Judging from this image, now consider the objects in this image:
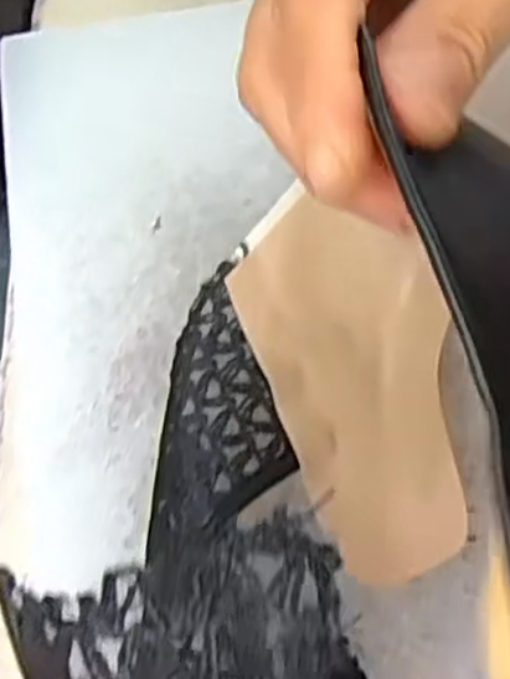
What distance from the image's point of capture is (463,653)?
11.09 inches

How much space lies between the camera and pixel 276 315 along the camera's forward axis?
0.271 m

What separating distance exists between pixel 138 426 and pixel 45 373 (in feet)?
0.122

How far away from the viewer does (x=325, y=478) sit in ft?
0.848

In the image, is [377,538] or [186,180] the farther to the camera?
[186,180]

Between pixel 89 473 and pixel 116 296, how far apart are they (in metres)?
0.058

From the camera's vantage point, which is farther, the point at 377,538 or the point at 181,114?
the point at 181,114

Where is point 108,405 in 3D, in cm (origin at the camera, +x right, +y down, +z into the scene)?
(-4.9, 2.1, 29.6)

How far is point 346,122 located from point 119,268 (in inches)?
6.61

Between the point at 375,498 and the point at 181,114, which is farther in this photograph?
the point at 181,114

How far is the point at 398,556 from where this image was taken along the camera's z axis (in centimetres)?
25.3

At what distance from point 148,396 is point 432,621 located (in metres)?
0.110

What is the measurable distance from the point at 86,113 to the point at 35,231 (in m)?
0.046

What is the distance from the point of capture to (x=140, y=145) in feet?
1.002

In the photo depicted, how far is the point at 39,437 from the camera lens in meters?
0.298

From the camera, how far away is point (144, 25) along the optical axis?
30.9 cm

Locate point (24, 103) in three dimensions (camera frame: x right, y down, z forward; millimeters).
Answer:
(-86, -87, 313)

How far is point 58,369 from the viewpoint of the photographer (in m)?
0.299

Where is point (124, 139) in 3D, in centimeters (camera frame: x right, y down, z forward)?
(-4.7, -7.1, 30.5)

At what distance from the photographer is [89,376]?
29.8 centimetres

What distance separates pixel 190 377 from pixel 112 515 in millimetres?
55
